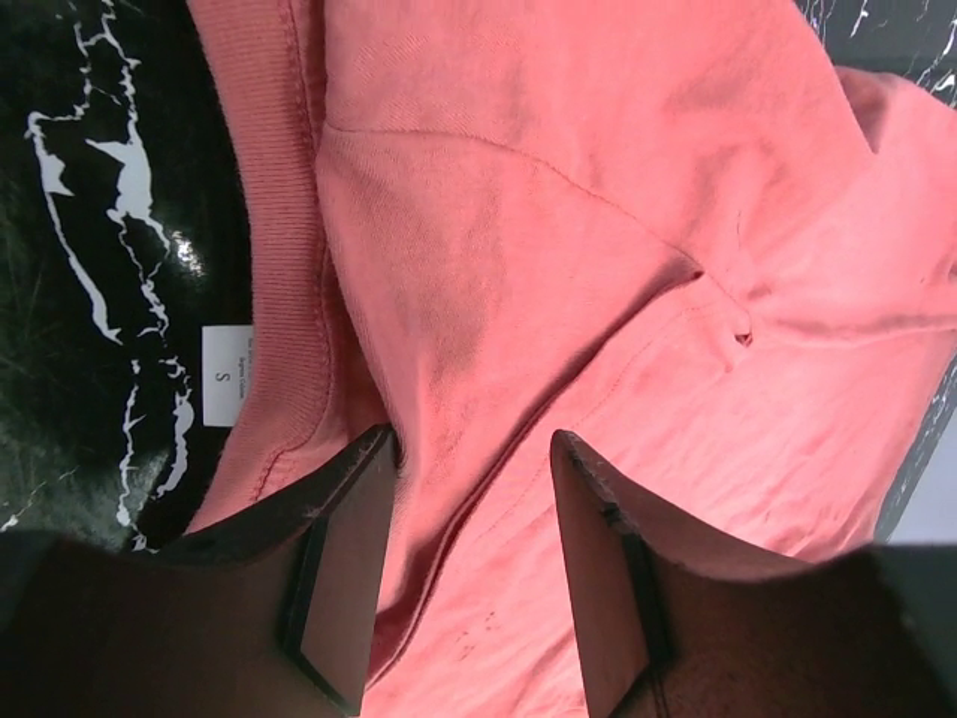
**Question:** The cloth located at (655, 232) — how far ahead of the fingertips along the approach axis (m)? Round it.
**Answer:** 0.08 m

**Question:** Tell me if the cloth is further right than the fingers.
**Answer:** Yes

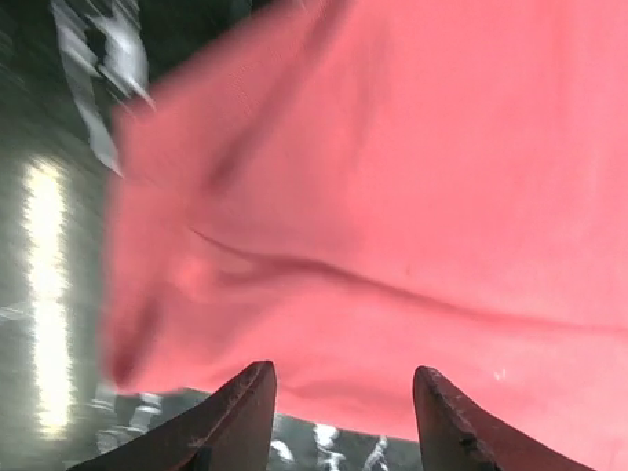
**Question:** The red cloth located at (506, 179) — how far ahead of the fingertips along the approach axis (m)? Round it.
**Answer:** 0.08 m

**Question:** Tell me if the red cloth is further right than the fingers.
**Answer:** Yes

